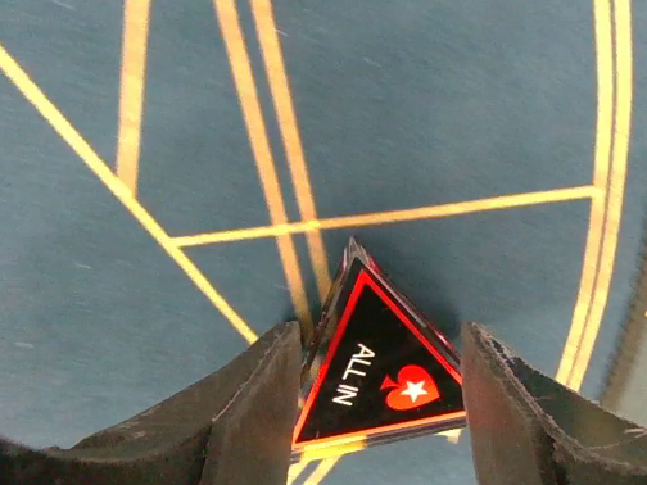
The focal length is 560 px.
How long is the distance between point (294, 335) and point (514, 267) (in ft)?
0.200

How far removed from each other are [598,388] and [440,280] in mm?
66

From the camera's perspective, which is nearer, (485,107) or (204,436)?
(204,436)

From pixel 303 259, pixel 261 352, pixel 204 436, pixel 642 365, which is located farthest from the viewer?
pixel 642 365

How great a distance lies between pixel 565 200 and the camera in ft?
0.455

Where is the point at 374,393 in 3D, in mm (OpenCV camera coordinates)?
(14, 40, 145)

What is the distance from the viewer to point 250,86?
12.7 cm

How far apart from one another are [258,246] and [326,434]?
54 mm

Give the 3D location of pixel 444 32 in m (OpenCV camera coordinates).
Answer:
(0.027, -0.047, 0.124)

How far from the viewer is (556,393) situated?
0.092 m

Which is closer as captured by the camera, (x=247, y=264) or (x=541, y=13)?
(x=541, y=13)

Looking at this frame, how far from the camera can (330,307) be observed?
141 millimetres

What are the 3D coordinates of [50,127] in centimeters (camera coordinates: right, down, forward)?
(-5.9, -2.5, 12.9)

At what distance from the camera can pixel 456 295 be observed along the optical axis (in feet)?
0.486

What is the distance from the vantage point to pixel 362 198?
0.137 m

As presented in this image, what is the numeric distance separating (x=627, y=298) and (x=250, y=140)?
0.367 ft

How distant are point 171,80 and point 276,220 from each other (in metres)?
0.039

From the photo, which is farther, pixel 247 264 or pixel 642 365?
pixel 642 365

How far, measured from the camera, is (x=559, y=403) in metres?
0.087

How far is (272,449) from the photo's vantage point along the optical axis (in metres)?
0.106

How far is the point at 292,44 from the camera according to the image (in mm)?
124

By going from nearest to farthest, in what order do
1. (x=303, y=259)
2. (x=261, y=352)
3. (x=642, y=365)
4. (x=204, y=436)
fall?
(x=204, y=436) → (x=261, y=352) → (x=303, y=259) → (x=642, y=365)

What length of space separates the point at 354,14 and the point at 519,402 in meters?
0.086
